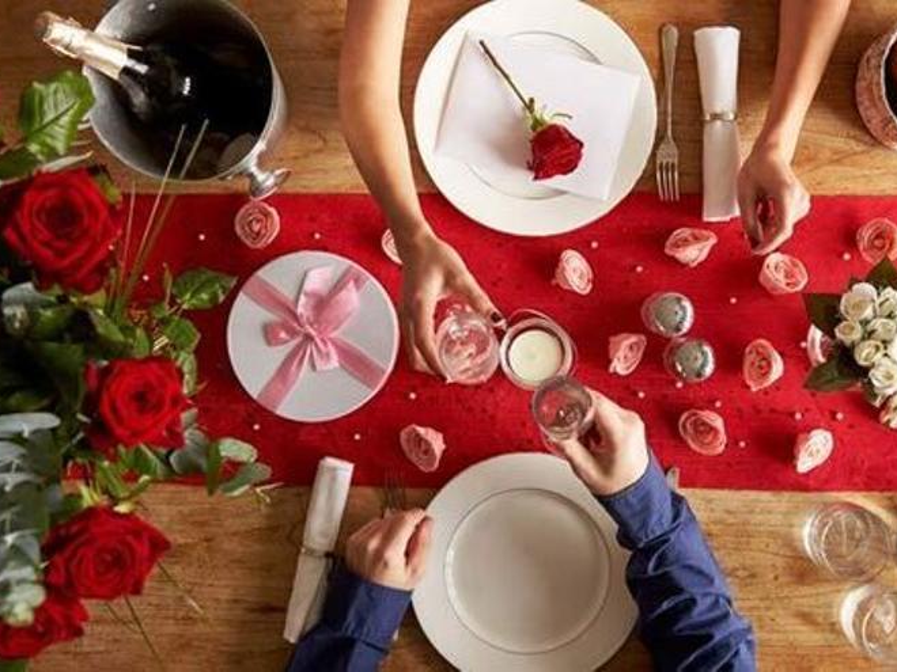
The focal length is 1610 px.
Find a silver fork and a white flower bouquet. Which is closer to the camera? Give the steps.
Silver fork: at (669, 140), depth ≈ 177.8 cm
White flower bouquet: at (878, 338), depth ≈ 159.1 cm
Depths: 159.1 < 177.8
Closer: white flower bouquet
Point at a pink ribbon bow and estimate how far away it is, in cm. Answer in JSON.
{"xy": [313, 330], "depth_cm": 177.3}
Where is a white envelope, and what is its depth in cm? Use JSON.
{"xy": [552, 86], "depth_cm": 178.9}
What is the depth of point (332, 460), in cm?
178.0
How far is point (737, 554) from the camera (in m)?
1.781
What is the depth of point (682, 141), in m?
1.795
